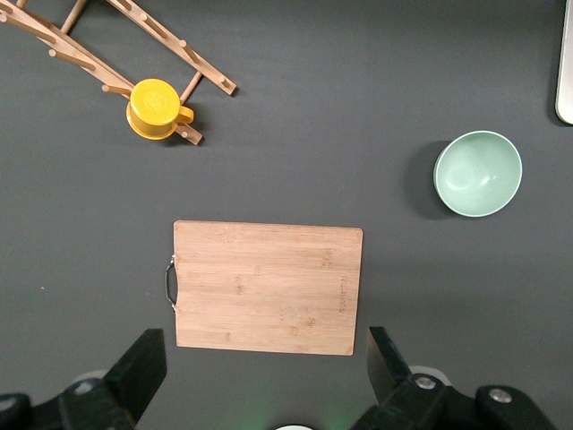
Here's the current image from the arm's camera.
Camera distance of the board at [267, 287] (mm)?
Its depth is about 622 mm.
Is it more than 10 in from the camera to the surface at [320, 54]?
Yes
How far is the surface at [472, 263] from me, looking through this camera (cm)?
Roughly 61.9 cm.
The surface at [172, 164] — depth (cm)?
About 60.0 cm from the camera.
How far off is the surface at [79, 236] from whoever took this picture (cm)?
Its depth is about 62.5 cm.
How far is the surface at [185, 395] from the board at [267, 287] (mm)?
My estimate is 282 mm.
